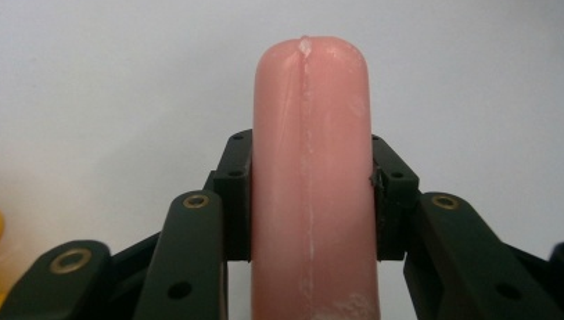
dist the pink sausage at pixel column 309, row 178 to the surface at column 460, row 71 (cm): 22
excess range of the surface at column 87, row 133 relative to the pink sausage at pixel column 309, row 178 (cm): 12
closest between the surface at column 144, row 197 and the surface at column 218, row 252: surface at column 218, row 252
the surface at column 552, row 243 distance to camera (cm): 19
depth reading for the surface at column 453, row 112 (cm): 22
range to the surface at column 460, row 71 (cm): 23
3D distance between the surface at column 218, row 252 and the surface at column 453, row 112 (cm): 22
